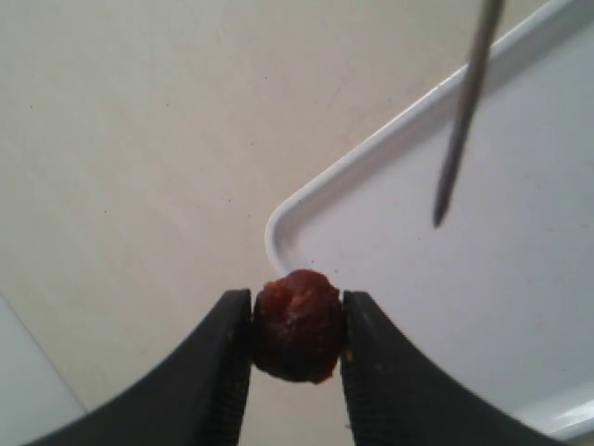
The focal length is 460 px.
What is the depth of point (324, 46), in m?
0.270
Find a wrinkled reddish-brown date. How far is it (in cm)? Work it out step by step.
Pixel: (300, 327)
Endpoints: (299, 269), (299, 381)
Size in the image = 381 - 269 = 112 px
True size ≈ 2.7 cm
Distance = focal length × true size / size in the image = 460 × 2.7 / 112 = 11.1 cm
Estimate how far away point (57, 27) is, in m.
0.348
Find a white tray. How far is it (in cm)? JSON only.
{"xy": [489, 292], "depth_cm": 25.6}
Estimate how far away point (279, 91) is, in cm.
28.6
